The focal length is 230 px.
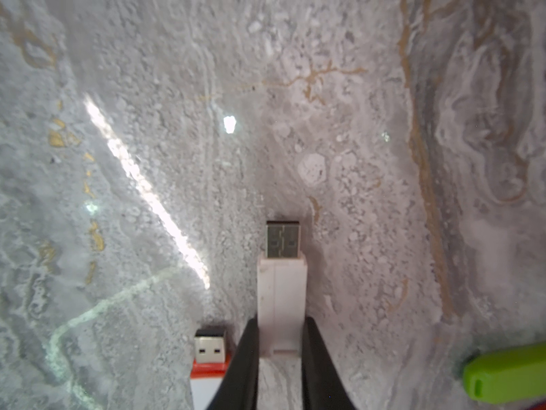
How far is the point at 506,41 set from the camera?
0.07m

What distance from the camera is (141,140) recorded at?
77 mm

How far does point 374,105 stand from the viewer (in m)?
0.07

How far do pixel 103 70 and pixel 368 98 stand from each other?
0.274 ft

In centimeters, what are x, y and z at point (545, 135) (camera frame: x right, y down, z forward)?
(9.7, -2.3, 7.8)

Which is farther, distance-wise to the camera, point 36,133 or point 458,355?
point 458,355

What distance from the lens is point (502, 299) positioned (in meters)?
0.10

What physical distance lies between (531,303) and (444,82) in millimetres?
100

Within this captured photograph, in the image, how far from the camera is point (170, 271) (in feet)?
0.30

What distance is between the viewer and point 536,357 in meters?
0.10

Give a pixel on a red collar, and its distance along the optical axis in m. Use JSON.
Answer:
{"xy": [210, 370], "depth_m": 0.096}

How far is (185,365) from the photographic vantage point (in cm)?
10.4

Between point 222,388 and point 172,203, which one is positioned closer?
point 222,388

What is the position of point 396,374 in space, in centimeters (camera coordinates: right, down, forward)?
(5.8, 7.4, 10.8)

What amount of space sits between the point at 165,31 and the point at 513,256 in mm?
149

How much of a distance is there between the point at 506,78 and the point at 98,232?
0.15 m

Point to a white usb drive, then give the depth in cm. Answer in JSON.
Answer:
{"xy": [282, 295], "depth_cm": 8.4}

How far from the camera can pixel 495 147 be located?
3.12 inches
